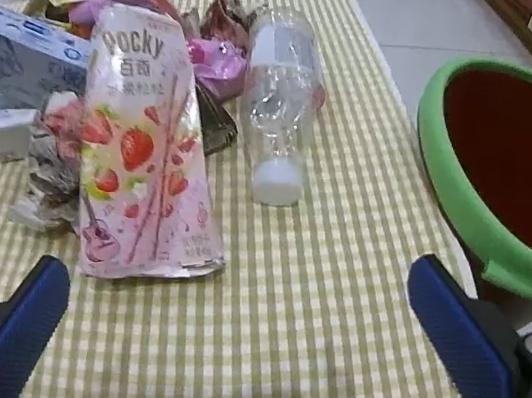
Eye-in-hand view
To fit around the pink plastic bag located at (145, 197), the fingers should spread 7.2 cm.
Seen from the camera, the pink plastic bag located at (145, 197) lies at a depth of 23.2 cm.
